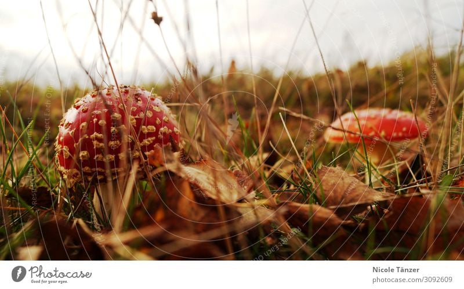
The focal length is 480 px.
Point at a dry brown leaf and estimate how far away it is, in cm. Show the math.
Location: (211, 180)
Edges: (166, 164), (246, 195)
Span in the image = √((246 − 166)² + (195 − 164)²) = 86 px
True span ≈ 5.2 cm
Depth = focal length × true span / span in the image = 480 × 5.2 / 86 = 29.0 cm
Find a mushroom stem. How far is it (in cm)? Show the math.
Location: (106, 198)
Edges: (101, 216), (112, 180)
Span in the image = √((112 − 101)² + (216 − 180)²) = 38 px
True span ≈ 2.5 cm
Depth = focal length × true span / span in the image = 480 × 2.5 / 38 = 31.6 cm
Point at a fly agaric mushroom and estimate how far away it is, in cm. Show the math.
Location: (111, 136)
Edges: (58, 170), (162, 102)
Span in the image = √((162 − 58)² + (170 − 102)²) = 124 px
True span ≈ 8.1 cm
Depth = focal length × true span / span in the image = 480 × 8.1 / 124 = 31.4 cm
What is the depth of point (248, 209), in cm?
28.2
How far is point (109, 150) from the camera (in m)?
0.30
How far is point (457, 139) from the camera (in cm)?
37.9
